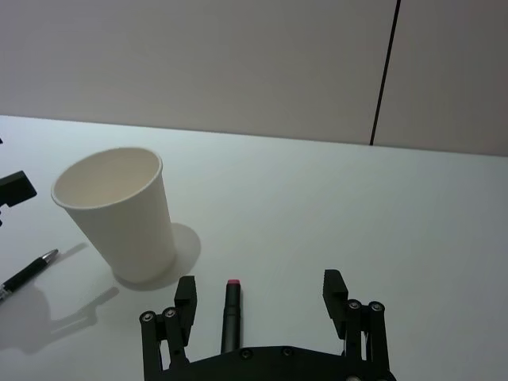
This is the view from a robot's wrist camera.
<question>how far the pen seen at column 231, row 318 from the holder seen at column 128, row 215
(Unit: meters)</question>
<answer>About 0.120 m</answer>
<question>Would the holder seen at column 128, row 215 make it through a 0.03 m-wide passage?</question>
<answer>No</answer>
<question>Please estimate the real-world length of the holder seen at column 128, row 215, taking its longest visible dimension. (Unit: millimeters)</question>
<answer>About 131 mm</answer>
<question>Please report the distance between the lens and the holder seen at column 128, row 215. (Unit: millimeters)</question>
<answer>About 246 mm</answer>
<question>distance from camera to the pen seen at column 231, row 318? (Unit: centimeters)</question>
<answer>About 26.2 cm</answer>
